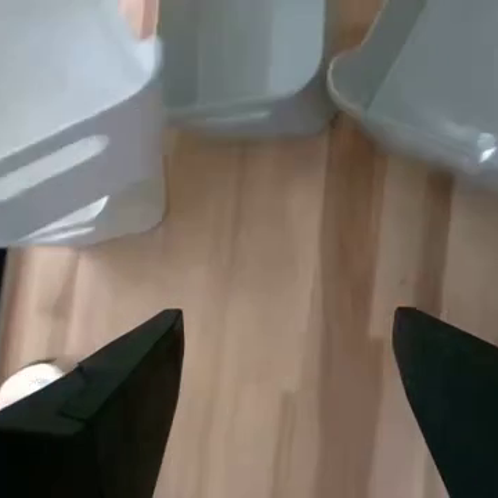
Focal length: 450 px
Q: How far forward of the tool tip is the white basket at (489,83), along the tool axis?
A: ~21.9 centimeters
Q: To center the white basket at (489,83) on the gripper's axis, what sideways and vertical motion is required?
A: 14.5 centimeters right; 6.0 centimeters up
